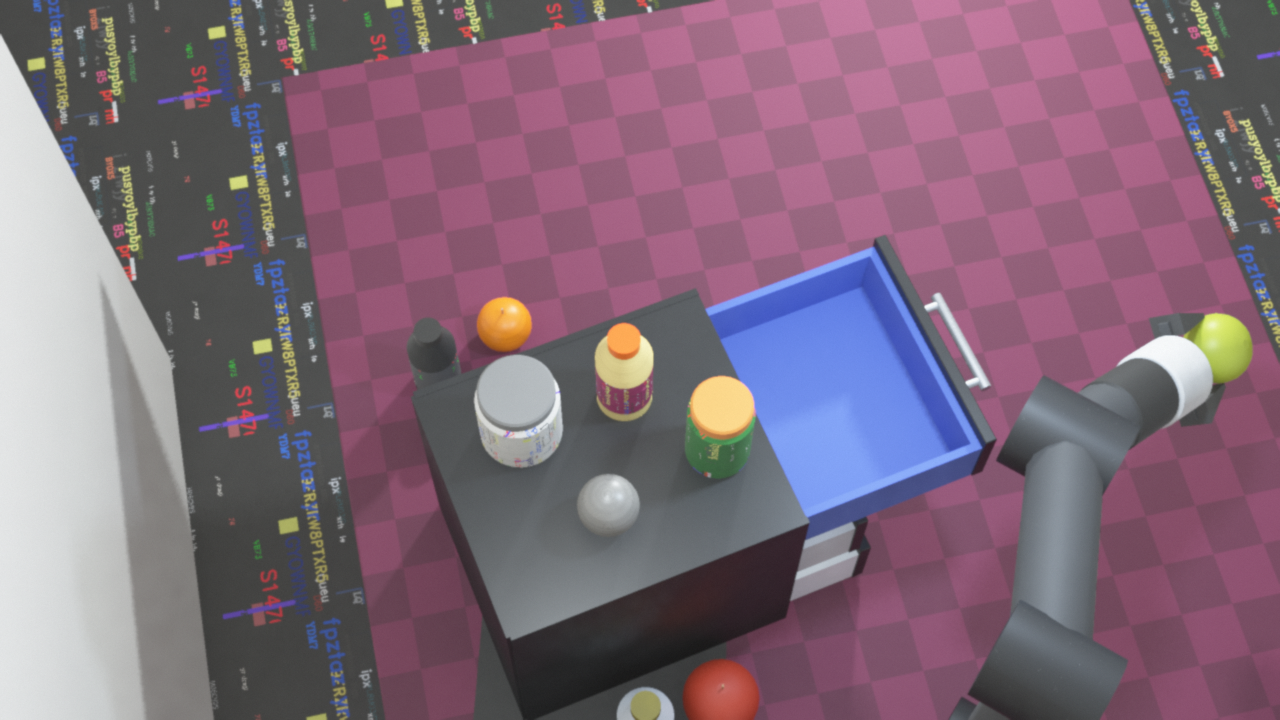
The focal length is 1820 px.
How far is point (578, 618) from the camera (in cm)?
165.2
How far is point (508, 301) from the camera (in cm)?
204.2
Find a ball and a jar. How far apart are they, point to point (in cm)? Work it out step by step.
Ball: pixel (608, 505), depth: about 162.7 cm
Jar: pixel (719, 427), depth: about 160.6 cm
Difference in the image plane: about 12.1 cm
Depth difference = 162.7 - 160.6 = 2.1 cm
Distance = sqrt(difference in the image plane^2 + depth difference^2) = sqrt(12.1^2 + 2.1^2) = 12.3 cm
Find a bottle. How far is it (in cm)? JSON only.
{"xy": [432, 353], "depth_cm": 195.5}
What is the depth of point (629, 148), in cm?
219.2
